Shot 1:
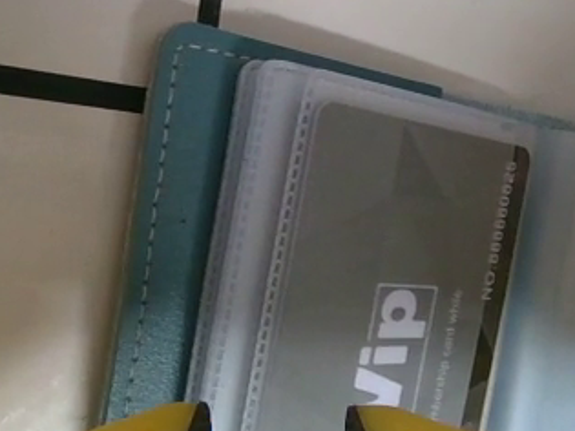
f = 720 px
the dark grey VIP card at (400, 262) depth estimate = 128 mm.
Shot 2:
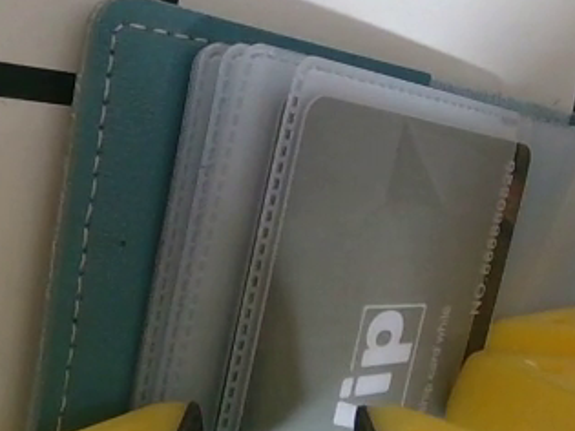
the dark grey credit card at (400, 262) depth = 108 mm.
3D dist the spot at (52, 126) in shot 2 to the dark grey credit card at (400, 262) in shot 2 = 53 mm.
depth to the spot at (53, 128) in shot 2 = 86 mm.
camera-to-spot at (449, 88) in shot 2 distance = 126 mm.
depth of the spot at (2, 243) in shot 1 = 101 mm.
